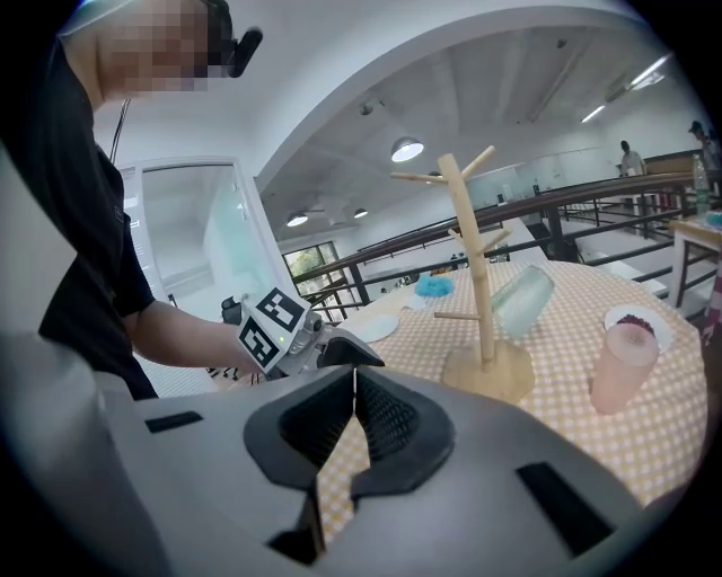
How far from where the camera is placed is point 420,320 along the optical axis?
1.634 ft

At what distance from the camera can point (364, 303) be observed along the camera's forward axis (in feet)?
4.688

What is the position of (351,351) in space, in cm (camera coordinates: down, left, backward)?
(10.4, 1.0, -25.6)

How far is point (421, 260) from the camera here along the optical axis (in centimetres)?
690.5

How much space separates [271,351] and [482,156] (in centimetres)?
35.0

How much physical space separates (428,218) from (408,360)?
22.068ft

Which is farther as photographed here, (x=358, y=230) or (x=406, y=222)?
(x=358, y=230)

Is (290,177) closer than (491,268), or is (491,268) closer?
(491,268)

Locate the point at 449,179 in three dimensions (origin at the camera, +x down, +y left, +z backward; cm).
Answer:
(-12.5, -10.9, -17.0)

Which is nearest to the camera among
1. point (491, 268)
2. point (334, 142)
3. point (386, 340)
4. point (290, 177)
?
point (386, 340)

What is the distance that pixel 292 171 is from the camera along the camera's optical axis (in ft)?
11.753

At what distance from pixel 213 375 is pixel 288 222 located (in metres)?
3.545

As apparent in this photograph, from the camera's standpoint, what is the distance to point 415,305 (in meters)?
0.586

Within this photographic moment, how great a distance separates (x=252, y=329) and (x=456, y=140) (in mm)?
6913

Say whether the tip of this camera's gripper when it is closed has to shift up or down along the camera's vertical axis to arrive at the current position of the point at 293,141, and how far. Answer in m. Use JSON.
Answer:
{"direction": "up", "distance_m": 1.327}

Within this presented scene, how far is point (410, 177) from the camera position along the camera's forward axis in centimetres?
18.0

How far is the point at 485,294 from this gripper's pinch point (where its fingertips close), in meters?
0.206

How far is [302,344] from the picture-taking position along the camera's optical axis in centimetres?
20.3

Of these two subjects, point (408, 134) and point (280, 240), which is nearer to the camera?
point (408, 134)

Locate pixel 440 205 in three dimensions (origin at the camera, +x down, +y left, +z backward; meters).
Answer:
(-2.902, -3.037, -5.564)

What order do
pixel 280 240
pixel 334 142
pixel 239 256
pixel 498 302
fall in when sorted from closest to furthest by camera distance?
pixel 498 302, pixel 239 256, pixel 334 142, pixel 280 240

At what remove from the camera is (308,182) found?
14.186 feet

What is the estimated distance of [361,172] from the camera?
15.696ft

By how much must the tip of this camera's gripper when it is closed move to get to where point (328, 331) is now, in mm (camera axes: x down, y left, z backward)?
(21, 38, -152)

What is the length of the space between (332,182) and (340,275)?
419.0 cm

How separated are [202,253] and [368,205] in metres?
5.781

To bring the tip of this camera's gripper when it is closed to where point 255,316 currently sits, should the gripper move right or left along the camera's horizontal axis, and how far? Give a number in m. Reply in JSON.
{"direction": "left", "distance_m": 0.104}
